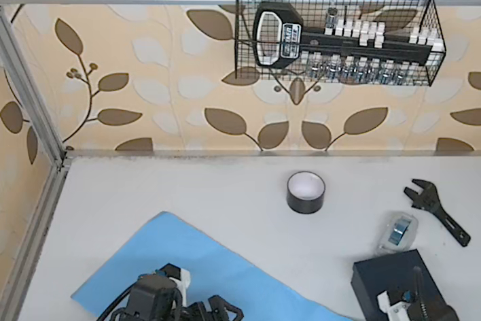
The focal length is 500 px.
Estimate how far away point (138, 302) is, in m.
0.67
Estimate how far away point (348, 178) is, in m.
1.17
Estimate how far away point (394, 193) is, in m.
1.15
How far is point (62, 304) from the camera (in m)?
0.99
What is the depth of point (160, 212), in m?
1.11
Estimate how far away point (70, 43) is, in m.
1.04
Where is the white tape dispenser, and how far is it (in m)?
(399, 233), 1.021 m
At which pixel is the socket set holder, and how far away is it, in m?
(346, 50), 0.858 m
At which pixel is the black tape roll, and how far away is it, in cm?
(305, 189), 114.5 cm
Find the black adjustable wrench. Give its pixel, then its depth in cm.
(428, 198), 112.7 cm
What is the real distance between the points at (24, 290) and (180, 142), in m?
0.49
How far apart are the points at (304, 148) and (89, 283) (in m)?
0.59
